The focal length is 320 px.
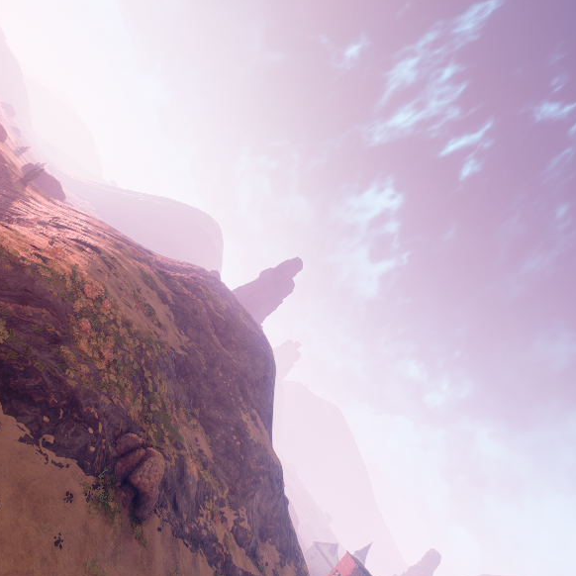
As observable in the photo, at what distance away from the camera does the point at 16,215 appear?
38.8 m

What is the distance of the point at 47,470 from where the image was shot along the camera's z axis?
53.4 feet

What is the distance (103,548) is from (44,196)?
62.9 meters

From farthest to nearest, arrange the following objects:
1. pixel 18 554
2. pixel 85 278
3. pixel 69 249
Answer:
1. pixel 69 249
2. pixel 85 278
3. pixel 18 554

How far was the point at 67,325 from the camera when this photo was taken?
881 inches

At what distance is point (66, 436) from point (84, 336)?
7.61 meters

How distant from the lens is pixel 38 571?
483 inches

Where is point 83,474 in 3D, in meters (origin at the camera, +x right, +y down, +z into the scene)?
(-12.38, 11.27, 18.32)

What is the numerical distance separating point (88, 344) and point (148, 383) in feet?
25.5

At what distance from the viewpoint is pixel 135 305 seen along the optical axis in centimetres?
3549

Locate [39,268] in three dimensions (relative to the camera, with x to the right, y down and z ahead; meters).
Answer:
(-17.98, -1.33, 22.22)

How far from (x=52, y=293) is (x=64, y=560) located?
53.3 feet

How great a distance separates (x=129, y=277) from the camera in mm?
38301

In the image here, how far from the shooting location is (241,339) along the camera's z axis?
6054 cm

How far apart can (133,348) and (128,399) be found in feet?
18.7

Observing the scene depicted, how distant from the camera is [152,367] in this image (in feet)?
102

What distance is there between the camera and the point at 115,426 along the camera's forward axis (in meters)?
22.1

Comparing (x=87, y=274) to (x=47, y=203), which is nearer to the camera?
(x=87, y=274)

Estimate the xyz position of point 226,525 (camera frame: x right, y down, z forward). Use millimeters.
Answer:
(-6559, 24662, 31895)

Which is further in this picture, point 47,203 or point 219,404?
point 47,203

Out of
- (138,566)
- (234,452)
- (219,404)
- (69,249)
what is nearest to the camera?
(138,566)

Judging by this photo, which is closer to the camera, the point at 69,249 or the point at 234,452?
the point at 69,249

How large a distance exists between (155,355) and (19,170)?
53.0 meters
